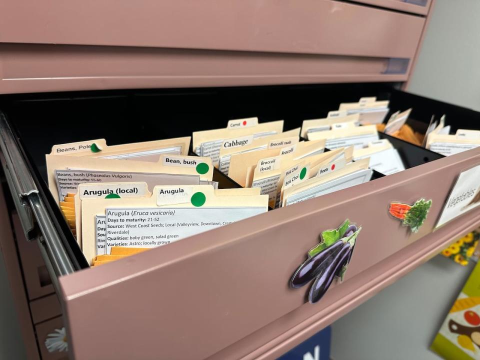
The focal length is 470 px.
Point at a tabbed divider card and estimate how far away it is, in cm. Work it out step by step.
Pixel: (165, 215)
Endpoints: (82, 230), (267, 198)
Span in the image = √((267 - 82)² + (230 - 198)²) = 188 px
True span ≈ 14.6 cm
Distance from the camera = focal length · true span / span in the image = 470 · 14.6 / 188 = 36.5 cm
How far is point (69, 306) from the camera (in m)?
0.26
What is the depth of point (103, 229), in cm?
36.2
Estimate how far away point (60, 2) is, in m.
0.43
